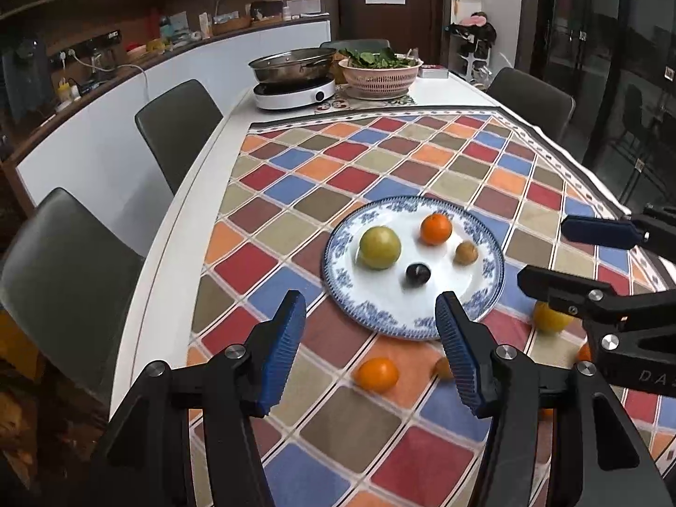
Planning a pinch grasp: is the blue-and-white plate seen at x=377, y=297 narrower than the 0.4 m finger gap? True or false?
True

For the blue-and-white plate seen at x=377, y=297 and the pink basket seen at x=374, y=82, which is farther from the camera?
The pink basket

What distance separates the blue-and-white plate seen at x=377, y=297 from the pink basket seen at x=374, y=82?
Approximately 0.624 m

